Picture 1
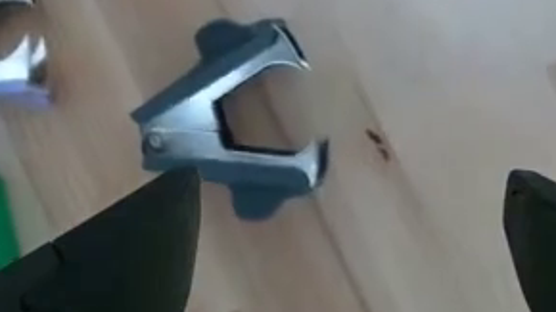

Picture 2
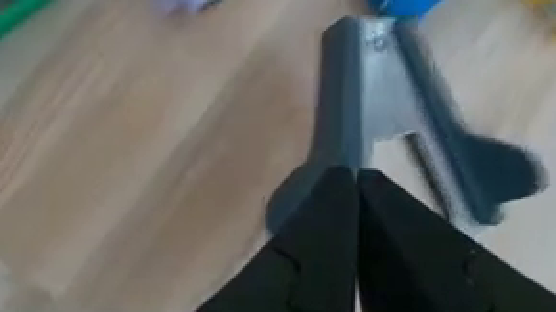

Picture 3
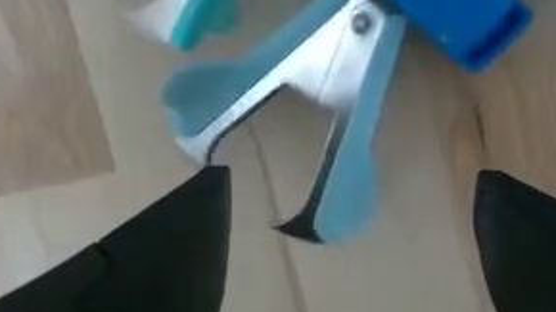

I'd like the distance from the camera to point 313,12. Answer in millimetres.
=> 132
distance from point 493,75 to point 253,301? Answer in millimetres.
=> 87
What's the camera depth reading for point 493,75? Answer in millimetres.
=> 138
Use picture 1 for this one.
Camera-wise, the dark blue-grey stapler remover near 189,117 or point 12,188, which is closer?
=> dark blue-grey stapler remover near 189,117
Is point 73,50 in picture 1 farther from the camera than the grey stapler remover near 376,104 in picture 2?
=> Yes
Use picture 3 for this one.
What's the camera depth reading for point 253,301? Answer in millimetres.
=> 173
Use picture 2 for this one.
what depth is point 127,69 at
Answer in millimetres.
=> 175
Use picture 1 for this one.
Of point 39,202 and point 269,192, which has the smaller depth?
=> point 269,192
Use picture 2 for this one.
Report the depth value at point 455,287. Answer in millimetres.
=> 66
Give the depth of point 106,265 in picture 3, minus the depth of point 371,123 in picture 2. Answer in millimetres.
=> -63
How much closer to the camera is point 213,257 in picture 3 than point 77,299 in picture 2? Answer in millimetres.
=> 82
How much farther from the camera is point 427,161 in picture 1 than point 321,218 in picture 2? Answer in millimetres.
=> 96
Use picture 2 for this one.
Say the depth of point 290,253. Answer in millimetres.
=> 74
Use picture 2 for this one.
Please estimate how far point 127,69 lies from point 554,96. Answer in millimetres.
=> 141
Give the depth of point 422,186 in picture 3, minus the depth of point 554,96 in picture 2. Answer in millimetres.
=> -58
